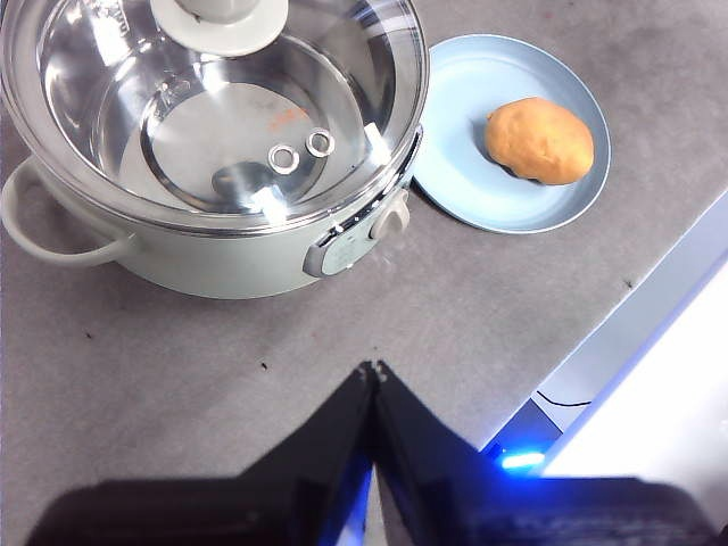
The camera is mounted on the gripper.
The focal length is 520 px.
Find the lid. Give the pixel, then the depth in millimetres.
(217,108), 387 millimeters
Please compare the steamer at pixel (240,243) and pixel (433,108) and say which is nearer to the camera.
steamer at pixel (240,243)
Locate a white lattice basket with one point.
White lattice basket not visible
